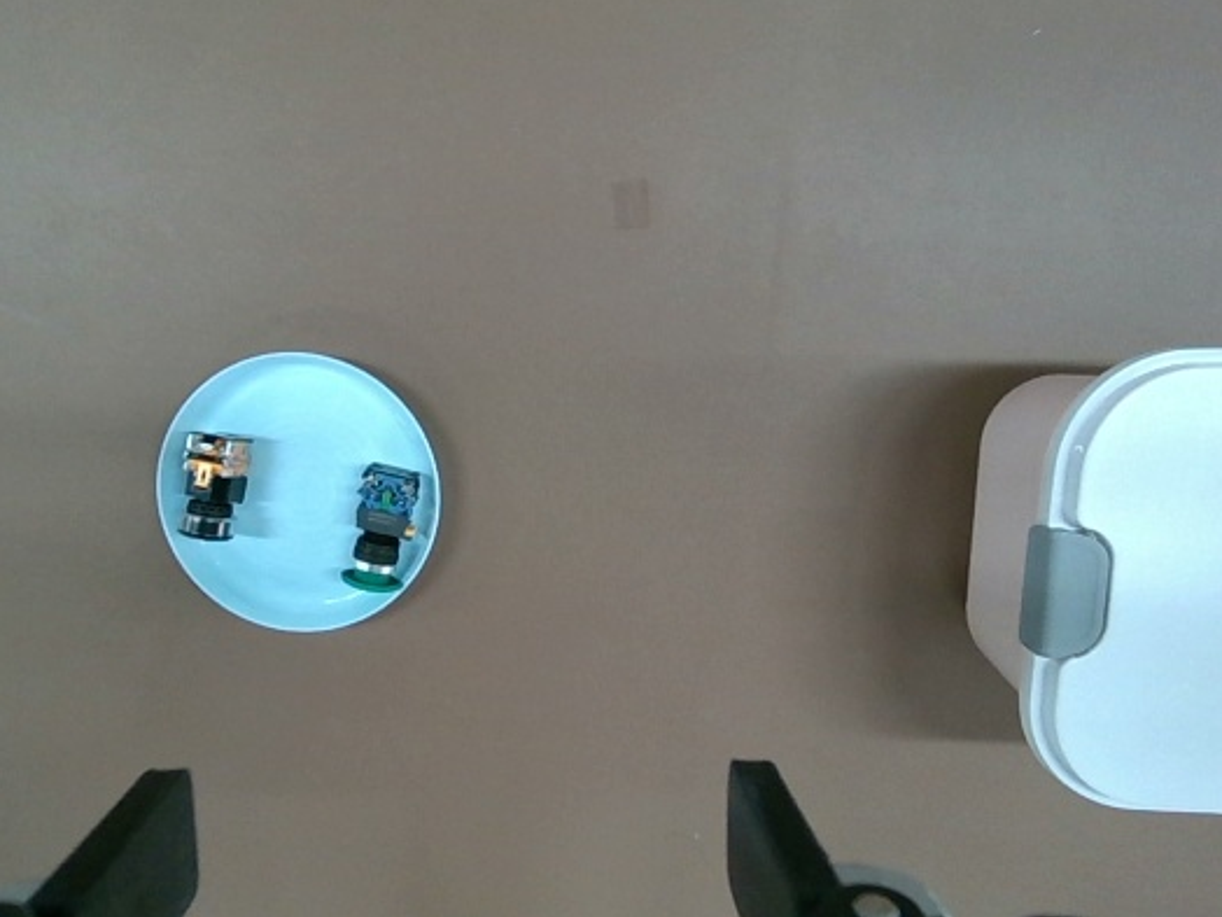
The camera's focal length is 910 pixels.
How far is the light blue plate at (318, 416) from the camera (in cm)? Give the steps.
Physical span: about 18.4 cm
Opposite edges: (157, 492), (439, 492)
Span in pixels = 439 - 157 = 282 px
Depth = focal length * physical span / span in pixels = 910 * 18.4 / 282 = 59.4 cm
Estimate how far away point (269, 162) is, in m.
0.566
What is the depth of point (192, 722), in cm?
62.8
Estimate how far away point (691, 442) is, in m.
0.584
